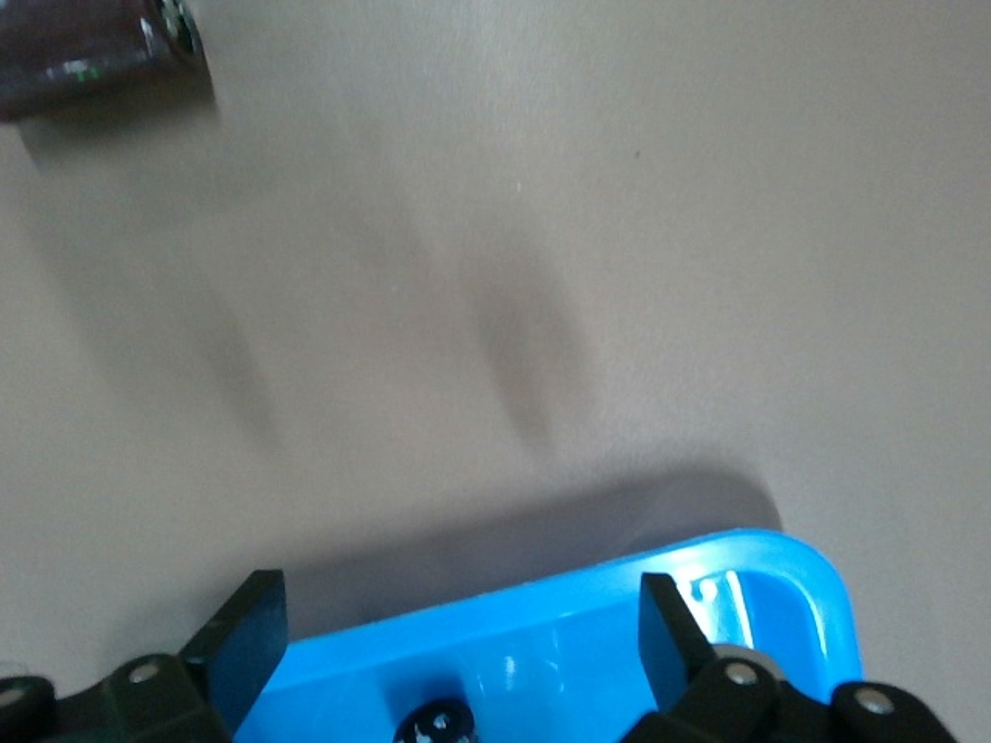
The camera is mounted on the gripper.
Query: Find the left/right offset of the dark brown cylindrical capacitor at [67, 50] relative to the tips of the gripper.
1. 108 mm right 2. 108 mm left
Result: 2
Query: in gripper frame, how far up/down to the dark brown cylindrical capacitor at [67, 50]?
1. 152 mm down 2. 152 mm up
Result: 2
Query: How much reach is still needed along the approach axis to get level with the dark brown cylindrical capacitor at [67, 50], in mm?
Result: 12 mm.
